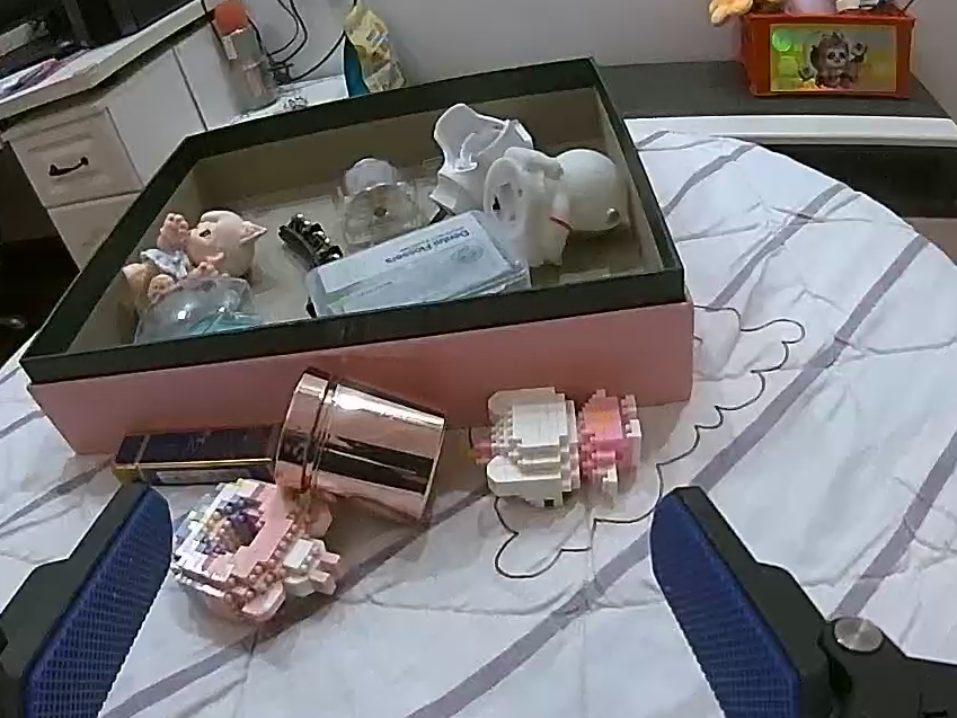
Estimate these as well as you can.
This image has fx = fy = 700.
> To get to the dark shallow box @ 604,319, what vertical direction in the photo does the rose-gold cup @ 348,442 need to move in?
up
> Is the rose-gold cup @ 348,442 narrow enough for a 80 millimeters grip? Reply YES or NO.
YES.
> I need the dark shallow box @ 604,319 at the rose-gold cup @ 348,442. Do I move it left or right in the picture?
left
